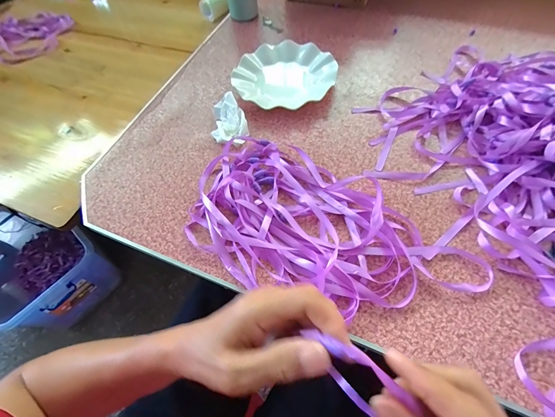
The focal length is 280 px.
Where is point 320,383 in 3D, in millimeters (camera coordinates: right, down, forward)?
(69, 280, 444)

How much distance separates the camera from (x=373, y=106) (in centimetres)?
47.3

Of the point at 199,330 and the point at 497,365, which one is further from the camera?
the point at 497,365

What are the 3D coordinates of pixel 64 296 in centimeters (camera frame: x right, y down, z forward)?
(-68.5, 28.3, 89.0)

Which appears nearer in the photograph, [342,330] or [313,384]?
[342,330]

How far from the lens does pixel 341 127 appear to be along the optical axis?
0.46 metres

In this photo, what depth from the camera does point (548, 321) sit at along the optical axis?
296 millimetres

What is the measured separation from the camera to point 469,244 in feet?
1.13

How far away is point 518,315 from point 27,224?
1534 millimetres

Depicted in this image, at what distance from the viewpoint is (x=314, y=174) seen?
0.40 meters

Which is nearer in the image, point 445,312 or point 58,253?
point 445,312

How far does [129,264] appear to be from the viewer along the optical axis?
1.16m

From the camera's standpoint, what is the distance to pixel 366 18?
1.953ft

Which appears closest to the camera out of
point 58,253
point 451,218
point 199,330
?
point 199,330

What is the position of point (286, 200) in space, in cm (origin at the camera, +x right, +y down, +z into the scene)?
(1.3, -1.2, 39.7)

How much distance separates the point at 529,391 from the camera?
0.871ft

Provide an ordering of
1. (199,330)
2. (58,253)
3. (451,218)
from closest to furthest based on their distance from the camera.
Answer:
(199,330)
(451,218)
(58,253)

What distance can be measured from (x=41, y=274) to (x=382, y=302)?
122.8 cm

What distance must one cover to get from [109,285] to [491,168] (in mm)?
1294

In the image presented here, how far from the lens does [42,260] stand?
103.2 cm

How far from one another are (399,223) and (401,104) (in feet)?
0.74

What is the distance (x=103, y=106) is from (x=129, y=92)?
66 millimetres

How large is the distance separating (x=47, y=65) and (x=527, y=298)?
1.01 m
